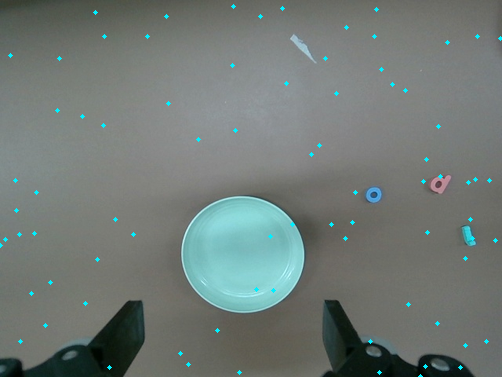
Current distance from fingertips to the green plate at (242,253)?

34.7 centimetres

